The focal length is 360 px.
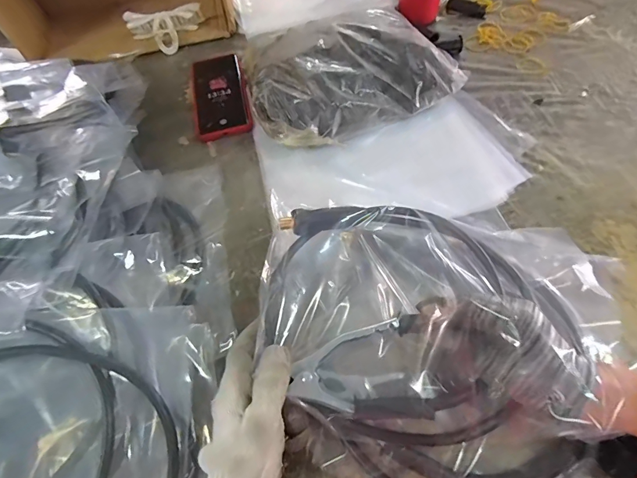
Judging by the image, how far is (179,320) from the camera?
1.128 feet

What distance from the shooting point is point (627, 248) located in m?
0.384

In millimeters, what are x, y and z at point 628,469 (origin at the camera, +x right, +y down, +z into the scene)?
(232, 172, 272)

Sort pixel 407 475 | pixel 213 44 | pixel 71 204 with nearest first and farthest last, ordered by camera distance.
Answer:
pixel 407 475 < pixel 71 204 < pixel 213 44

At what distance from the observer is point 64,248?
1.106 feet

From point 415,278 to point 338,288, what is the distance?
0.076 metres

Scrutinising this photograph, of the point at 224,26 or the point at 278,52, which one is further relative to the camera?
the point at 224,26

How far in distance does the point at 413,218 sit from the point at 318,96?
0.628ft

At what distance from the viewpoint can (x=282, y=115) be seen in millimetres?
462

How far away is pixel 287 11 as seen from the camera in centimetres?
67.0

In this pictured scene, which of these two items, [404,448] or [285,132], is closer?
[404,448]

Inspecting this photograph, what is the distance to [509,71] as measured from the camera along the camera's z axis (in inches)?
21.02

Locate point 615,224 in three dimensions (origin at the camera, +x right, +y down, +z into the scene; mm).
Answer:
(325, -16, 398)

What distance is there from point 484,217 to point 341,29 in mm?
308

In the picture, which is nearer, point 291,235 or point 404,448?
point 404,448

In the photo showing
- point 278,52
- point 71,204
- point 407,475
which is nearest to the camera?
point 407,475

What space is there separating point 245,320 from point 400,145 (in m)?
0.296

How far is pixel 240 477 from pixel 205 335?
144 mm

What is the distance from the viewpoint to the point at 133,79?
0.556 metres

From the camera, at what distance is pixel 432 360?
0.300 meters

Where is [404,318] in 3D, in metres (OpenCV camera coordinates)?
(0.074, 0.069, 0.312)

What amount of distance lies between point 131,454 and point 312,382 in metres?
0.154

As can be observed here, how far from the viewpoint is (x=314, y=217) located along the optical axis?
37.3cm
